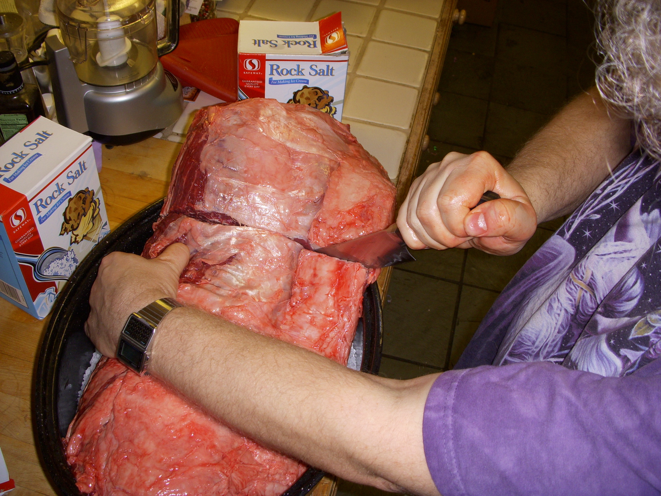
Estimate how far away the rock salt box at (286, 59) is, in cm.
100.8
